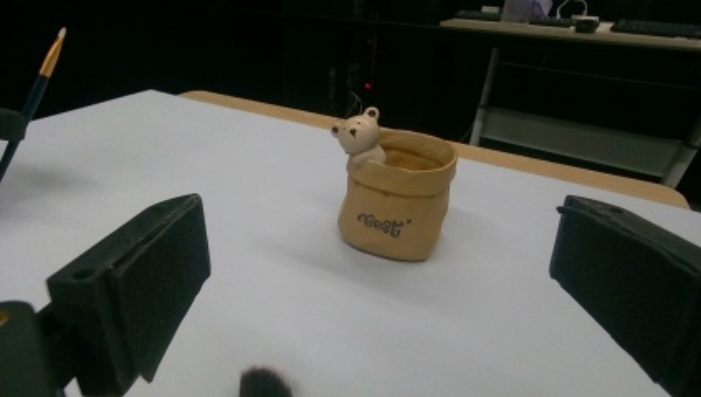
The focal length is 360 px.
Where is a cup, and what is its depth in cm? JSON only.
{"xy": [397, 202], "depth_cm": 23.9}
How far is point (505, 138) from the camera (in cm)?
163.2
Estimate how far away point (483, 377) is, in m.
0.190
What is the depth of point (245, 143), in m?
0.454
